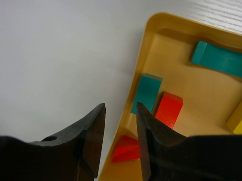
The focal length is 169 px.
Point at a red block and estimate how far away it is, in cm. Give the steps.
Position in the image: (169, 109)
Endpoints: (158, 105), (178, 114)
Span in pixels = sqrt((178 - 158)**2 + (114 - 105)**2) = 22 px
True span ~ 2.6 cm
Depth = focal length * true span / span in pixels = 169 * 2.6 / 22 = 20.0 cm
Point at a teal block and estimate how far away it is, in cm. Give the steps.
Position in the image: (147, 94)
Endpoints: (135, 92), (156, 98)
Span in pixels = sqrt((156 - 135)**2 + (98 - 92)**2) = 22 px
True span ~ 2.6 cm
Depth = focal length * true span / span in pixels = 169 * 2.6 / 22 = 20.0 cm
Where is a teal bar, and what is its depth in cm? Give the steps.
Position in the image: (225, 60)
Endpoints: (225, 73), (231, 51)
Span in pixels = sqrt((231 - 225)**2 + (73 - 51)**2) = 23 px
True span ~ 2.5 cm
Depth = focal length * true span / span in pixels = 169 * 2.5 / 23 = 18.4 cm
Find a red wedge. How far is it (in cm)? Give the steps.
Position in the image: (125, 148)
Endpoints: (125, 135), (125, 161)
Span in pixels = 161 - 135 = 26 px
True span ~ 3.4 cm
Depth = focal length * true span / span in pixels = 169 * 3.4 / 26 = 22.1 cm
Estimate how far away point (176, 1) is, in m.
0.197
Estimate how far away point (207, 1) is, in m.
0.189
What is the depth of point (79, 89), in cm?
25.5
